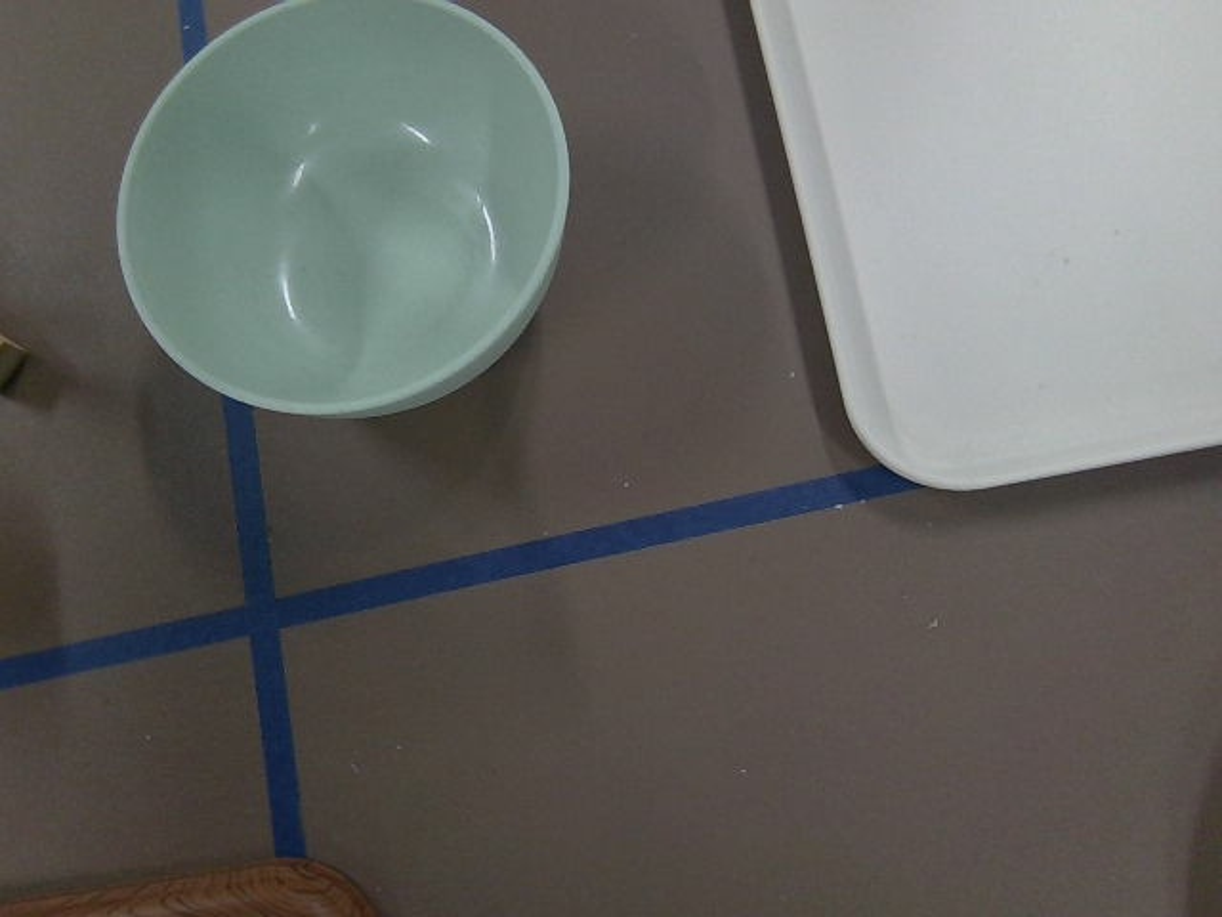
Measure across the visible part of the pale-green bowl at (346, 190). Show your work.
True size ≈ 13.4 cm
Edges: (119, 208), (566, 208)
Size in pixels = 566 - 119 = 447 px
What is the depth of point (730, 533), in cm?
28.3
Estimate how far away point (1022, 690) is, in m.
0.27
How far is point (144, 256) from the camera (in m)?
0.26
